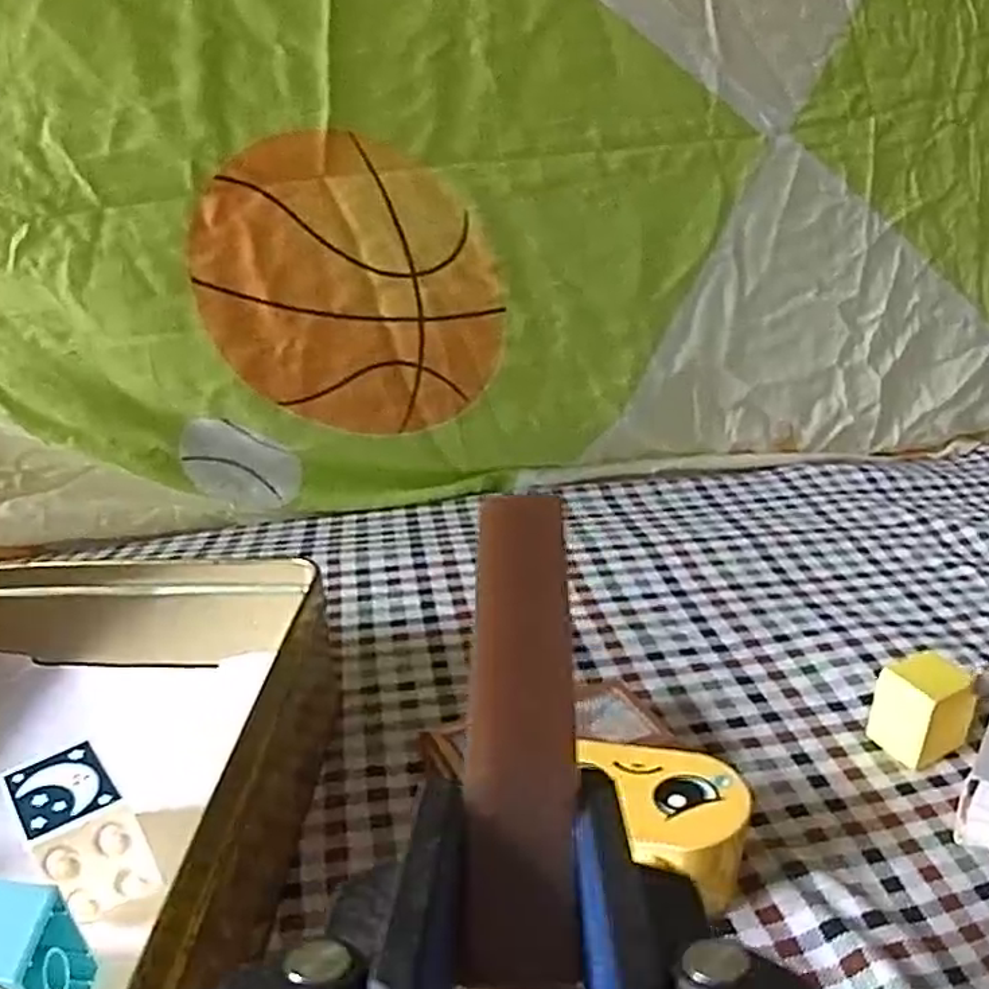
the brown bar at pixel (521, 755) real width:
1.6 centimeters.
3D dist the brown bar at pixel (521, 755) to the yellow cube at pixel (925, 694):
17.8 centimeters.
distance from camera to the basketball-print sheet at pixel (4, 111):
27.7 centimeters.
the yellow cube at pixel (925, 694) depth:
24.0 centimeters.
